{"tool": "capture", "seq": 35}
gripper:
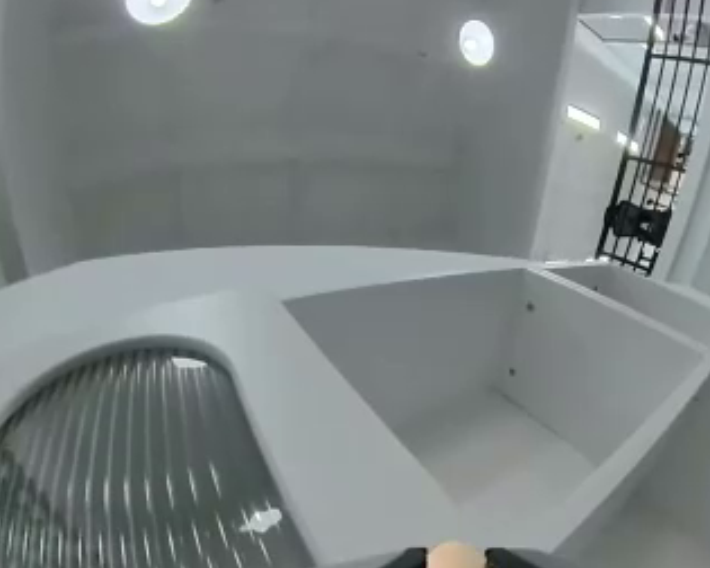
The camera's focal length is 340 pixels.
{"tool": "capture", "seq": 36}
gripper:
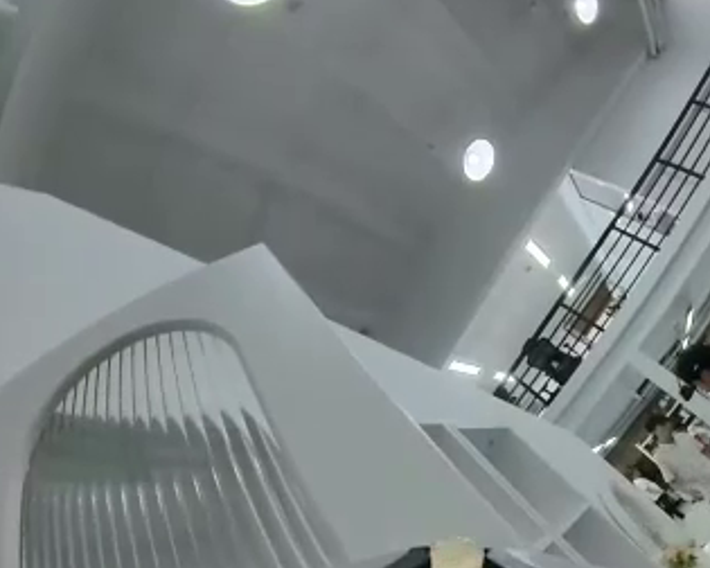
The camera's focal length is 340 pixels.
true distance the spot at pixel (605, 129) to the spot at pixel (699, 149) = 184 cm.
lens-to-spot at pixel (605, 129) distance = 502 cm.
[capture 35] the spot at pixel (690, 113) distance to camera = 317 cm.
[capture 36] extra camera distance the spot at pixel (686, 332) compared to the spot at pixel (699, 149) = 54 cm.
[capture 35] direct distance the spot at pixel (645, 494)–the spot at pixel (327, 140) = 499 cm.
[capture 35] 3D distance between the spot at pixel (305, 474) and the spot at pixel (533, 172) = 586 cm.
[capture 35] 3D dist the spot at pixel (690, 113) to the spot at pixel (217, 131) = 595 cm.
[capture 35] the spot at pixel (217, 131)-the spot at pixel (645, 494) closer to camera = The spot at pixel (645, 494).
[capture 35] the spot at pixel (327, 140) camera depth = 472 cm.
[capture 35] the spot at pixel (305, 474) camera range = 14 cm.
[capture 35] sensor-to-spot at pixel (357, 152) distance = 488 cm.
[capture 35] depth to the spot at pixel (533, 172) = 496 cm.
